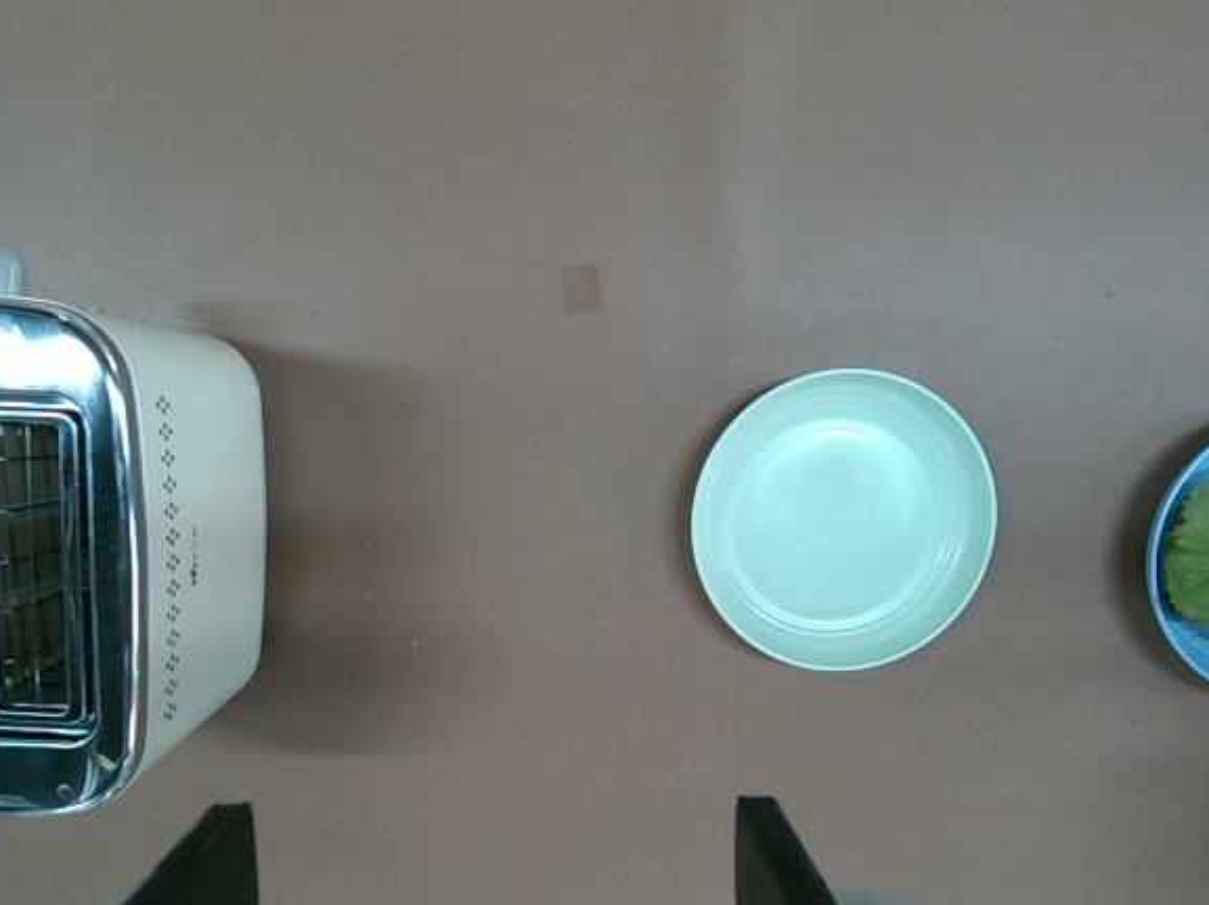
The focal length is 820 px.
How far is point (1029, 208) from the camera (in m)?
0.524
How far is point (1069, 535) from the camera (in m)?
0.548
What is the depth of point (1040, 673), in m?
0.560
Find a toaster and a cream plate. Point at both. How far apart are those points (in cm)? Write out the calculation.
Toaster: at (99, 440), depth: about 36.5 cm
Cream plate: at (845, 497), depth: about 53.9 cm
Offset in the image plane: about 40.1 cm
Depth offset = 53.9 - 36.5 = 17.4 cm
Total distance = sqrt(offset in the image plane^2 + depth offset^2) = sqrt(40.1^2 + 17.4^2) = 43.7 cm
